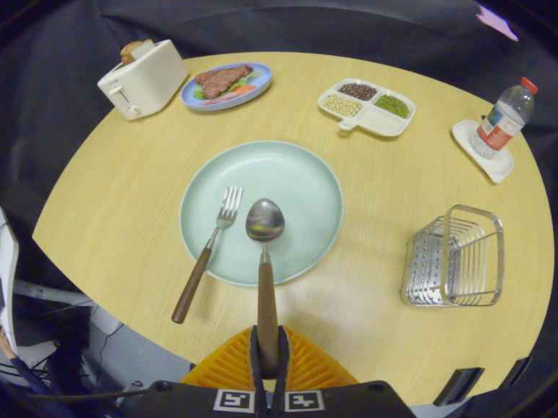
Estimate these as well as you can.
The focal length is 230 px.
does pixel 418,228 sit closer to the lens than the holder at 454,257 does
Nope
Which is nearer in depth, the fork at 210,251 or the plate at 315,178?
fork
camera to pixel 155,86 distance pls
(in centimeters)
37.6
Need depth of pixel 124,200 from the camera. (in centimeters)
33.4
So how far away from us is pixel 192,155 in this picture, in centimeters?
36.2
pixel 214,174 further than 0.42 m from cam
Nope
